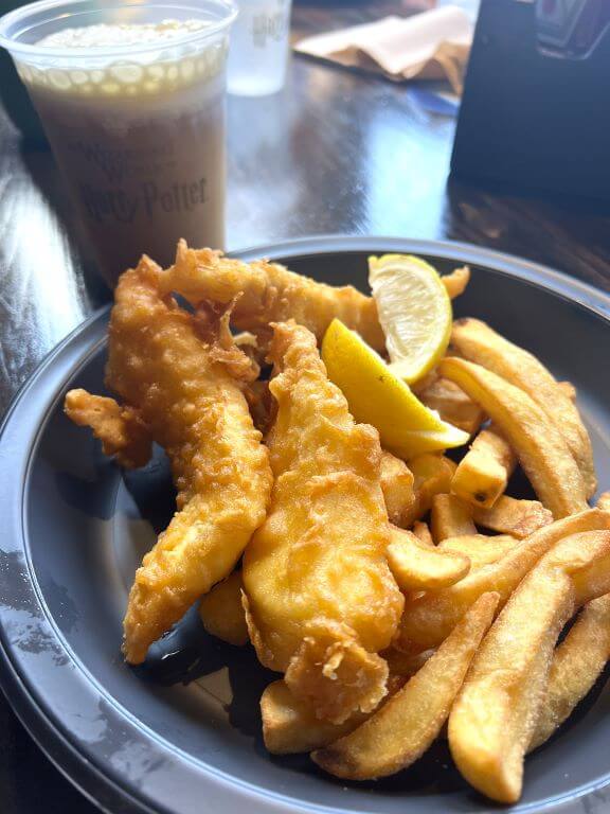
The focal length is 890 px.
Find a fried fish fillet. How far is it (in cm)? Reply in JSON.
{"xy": [194, 445], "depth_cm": 29.9}
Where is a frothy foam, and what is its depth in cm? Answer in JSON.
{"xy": [131, 68], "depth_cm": 34.7}
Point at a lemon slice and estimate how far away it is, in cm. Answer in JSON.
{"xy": [383, 396], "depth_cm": 30.2}
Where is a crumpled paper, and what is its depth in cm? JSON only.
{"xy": [402, 46], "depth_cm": 69.1}
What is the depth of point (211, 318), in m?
0.329
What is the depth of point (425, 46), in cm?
68.9
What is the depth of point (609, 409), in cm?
35.5
